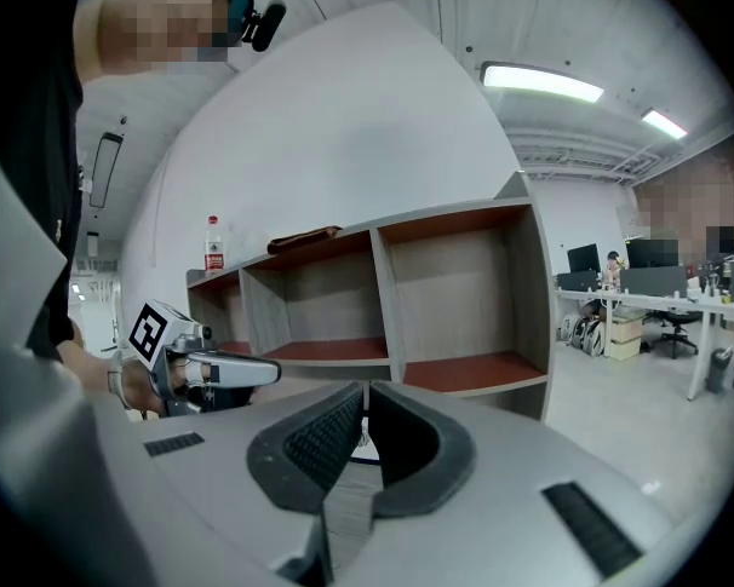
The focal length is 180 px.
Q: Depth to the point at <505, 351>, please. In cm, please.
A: 33.8 cm
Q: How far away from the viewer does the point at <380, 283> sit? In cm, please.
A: 27.5 cm
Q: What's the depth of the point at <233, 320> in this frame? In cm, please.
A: 55.6 cm
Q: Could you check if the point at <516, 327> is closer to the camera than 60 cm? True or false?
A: True
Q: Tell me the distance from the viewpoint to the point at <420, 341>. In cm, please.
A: 39.2 cm
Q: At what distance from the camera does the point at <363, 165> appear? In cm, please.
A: 41.1 cm
